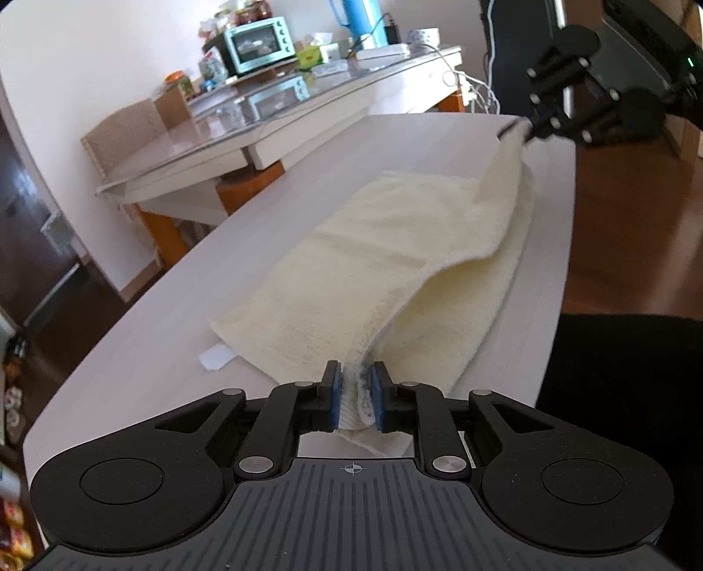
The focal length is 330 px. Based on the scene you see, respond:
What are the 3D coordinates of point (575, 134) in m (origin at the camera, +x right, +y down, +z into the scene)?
(0.175, -0.122, 0.191)

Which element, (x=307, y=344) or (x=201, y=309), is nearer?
(x=307, y=344)

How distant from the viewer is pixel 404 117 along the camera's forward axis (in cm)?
53.4

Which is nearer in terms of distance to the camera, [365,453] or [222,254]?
[365,453]

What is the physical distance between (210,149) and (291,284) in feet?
0.901

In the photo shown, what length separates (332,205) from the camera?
0.351m

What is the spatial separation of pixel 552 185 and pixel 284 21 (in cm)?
203.6

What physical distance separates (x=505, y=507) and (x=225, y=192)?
0.501 m

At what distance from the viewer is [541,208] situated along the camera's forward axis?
25.7 centimetres

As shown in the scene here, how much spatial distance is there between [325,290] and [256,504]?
208mm

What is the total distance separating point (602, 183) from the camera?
1.318m

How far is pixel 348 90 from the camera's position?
1.672 feet

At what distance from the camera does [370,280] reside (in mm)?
247

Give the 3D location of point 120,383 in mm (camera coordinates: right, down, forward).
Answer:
(-211, 85, 236)

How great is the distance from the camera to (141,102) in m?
1.200

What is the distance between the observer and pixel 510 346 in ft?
0.573
